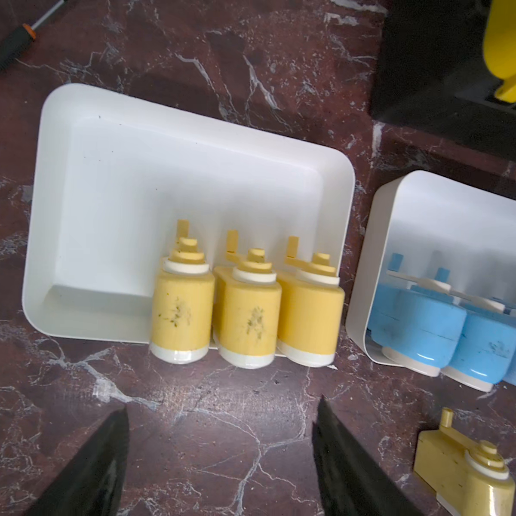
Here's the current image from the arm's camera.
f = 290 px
- To shift a zoomed-in viewing window from the yellow sharpener @ (311, 291) over to the small orange-and-black screwdriver @ (21, 36), would the window move left or right?
= left
- If every pixel's x is replaced by the image width minus x, which side of the small orange-and-black screwdriver @ (21, 36) does the yellow sharpener @ (311, 291) land on, left or right?
= left
